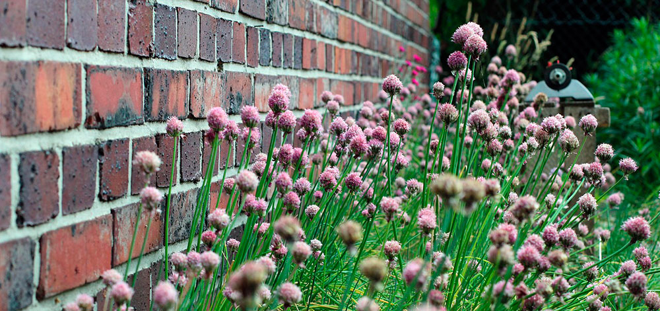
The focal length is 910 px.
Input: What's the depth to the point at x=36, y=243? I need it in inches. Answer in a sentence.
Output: It's about 36.3 inches away.
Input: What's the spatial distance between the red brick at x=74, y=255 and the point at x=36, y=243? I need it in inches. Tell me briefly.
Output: Estimated: 2.4 inches.
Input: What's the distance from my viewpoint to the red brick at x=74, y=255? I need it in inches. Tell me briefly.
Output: Maybe 38.4 inches.
